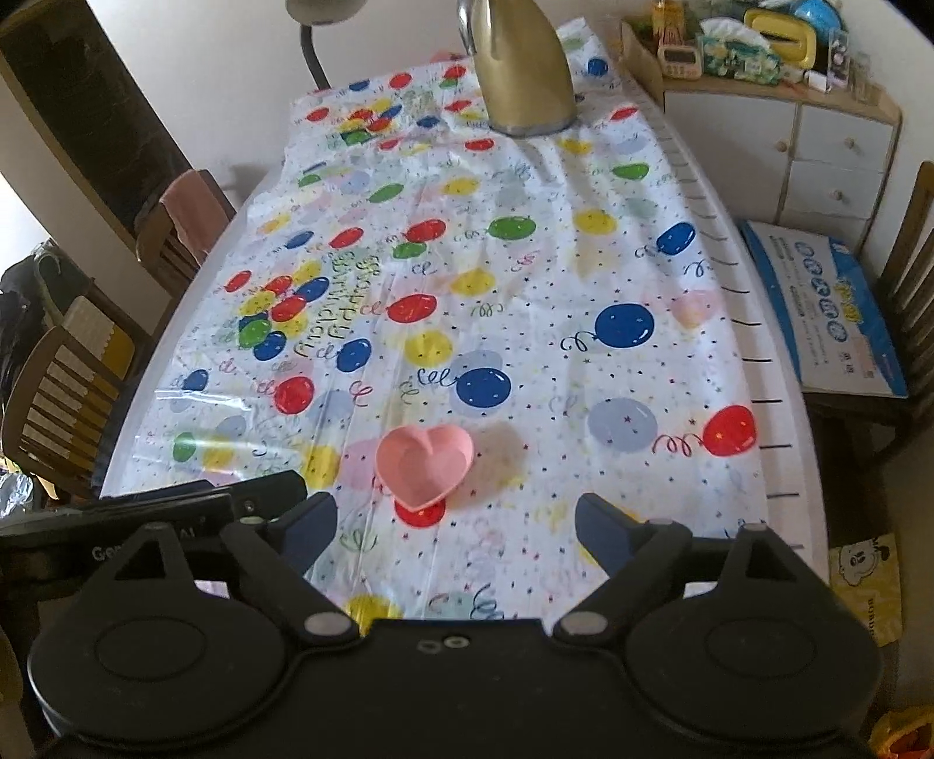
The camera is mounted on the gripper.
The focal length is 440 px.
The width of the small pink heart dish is 7.1cm.
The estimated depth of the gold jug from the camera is 45.7cm.
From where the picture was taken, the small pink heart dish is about 33.1cm away.
